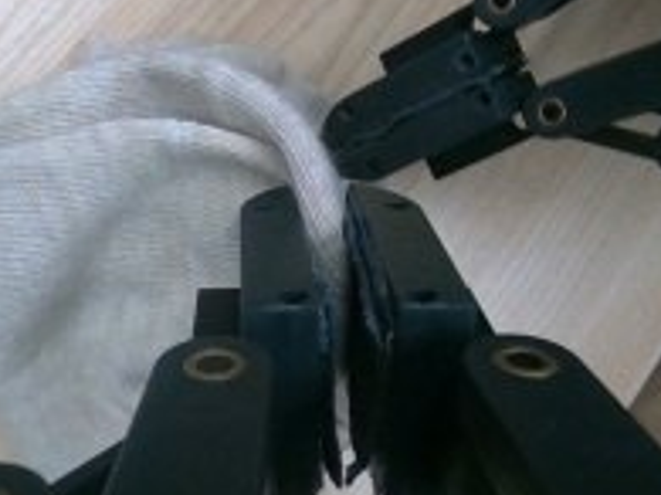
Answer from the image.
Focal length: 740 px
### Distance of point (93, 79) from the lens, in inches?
4.6 inches

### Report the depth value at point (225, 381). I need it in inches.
2.8 inches

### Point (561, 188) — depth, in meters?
0.189 meters

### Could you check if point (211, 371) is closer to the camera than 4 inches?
yes

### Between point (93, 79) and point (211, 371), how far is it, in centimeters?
6.4 centimeters

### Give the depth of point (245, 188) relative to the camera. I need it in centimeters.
13.0 centimeters

